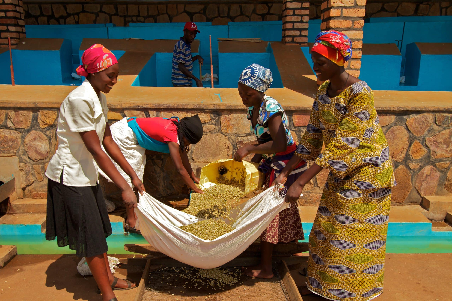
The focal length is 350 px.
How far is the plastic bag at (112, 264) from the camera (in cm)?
249.0
